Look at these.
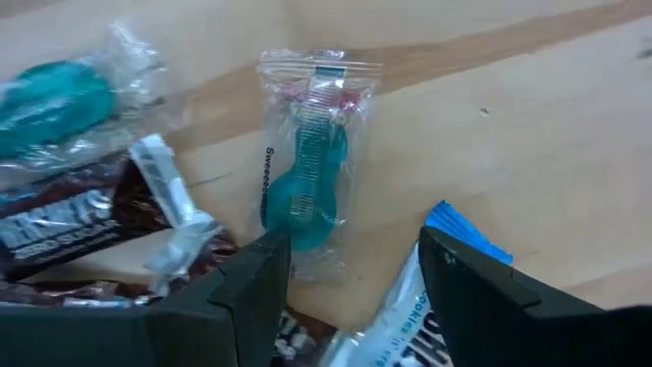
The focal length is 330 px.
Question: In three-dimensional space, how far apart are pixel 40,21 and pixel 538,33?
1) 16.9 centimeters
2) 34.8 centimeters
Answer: 1

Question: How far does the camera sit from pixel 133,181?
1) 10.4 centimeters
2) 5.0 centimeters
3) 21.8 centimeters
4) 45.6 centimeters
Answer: 1

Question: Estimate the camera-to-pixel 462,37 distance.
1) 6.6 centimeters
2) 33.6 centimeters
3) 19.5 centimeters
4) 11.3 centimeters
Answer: 4

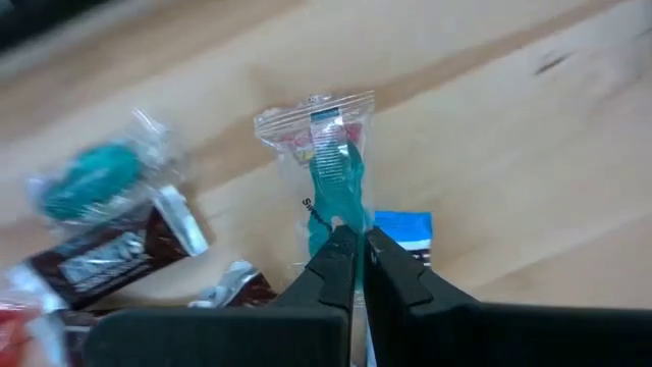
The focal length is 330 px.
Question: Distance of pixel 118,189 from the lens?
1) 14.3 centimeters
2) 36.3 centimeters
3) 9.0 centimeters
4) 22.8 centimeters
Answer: 1

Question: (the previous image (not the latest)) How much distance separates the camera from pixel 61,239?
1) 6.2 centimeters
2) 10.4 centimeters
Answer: 2

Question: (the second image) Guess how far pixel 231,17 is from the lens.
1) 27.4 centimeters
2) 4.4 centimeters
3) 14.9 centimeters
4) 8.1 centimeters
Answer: 3

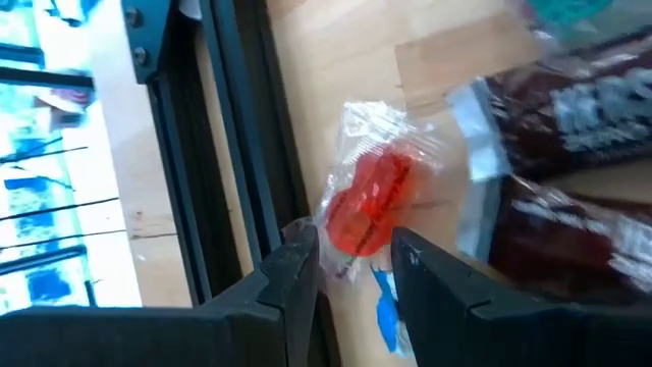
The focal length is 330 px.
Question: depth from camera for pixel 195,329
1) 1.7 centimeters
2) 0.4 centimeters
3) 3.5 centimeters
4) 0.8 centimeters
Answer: 3

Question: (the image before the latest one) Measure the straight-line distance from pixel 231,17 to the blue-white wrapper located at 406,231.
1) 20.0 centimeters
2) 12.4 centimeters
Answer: 2

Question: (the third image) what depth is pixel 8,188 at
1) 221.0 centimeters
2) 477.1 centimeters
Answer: 1

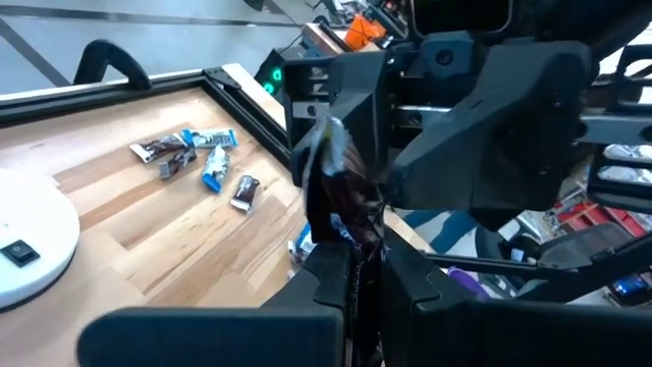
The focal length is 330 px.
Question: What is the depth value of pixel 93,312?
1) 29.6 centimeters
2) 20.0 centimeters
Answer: 1

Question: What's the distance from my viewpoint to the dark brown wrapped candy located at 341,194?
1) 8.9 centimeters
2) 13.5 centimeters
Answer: 1

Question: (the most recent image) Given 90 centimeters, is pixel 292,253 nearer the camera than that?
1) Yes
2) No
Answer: 1

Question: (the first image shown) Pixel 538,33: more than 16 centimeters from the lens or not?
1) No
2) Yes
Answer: 1

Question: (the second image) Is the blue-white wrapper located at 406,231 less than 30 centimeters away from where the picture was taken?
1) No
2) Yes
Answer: 2

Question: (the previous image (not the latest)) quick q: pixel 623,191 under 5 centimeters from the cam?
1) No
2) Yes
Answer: 1

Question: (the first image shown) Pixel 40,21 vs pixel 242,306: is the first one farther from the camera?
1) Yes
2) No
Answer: 1

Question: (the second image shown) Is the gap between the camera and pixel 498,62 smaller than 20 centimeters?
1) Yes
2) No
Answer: 1

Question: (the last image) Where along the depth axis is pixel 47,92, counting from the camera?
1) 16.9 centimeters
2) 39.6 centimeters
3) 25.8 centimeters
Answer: 2

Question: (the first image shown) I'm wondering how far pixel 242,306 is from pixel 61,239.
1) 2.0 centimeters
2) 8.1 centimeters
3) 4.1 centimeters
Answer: 2

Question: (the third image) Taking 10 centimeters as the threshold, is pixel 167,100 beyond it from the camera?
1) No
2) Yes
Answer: 2

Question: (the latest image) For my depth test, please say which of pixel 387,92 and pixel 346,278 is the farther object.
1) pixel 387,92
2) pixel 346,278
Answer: 1

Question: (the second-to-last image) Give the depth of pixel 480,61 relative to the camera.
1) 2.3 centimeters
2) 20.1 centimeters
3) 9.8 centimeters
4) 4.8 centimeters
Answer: 3

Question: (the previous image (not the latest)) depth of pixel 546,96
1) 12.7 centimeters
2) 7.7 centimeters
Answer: 2

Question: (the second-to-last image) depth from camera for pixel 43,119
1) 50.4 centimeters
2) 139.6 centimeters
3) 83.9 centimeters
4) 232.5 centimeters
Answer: 4

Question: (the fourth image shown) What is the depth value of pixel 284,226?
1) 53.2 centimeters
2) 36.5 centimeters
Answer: 1

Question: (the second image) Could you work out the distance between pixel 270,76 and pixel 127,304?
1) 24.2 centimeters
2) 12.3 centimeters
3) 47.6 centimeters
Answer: 2

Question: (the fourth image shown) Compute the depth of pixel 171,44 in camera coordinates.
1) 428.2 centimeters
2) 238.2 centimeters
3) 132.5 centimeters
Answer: 2

